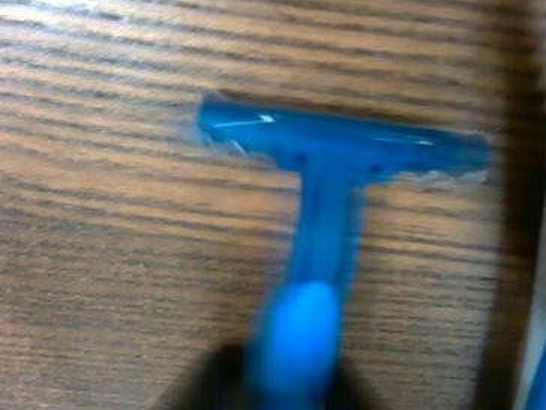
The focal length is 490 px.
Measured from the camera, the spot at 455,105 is 3.0 inches away.
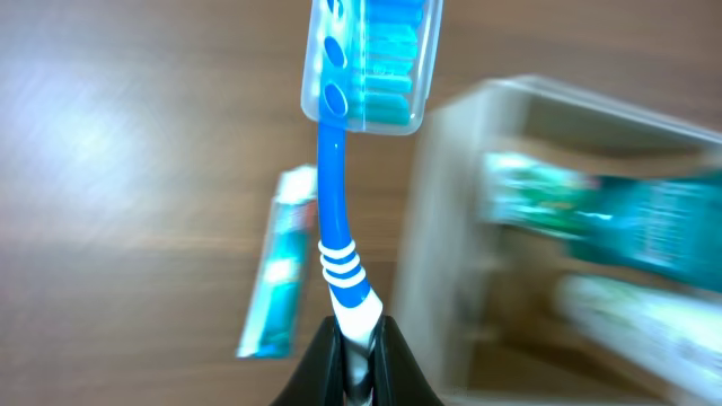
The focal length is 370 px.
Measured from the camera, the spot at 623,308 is 9.8 inches away.
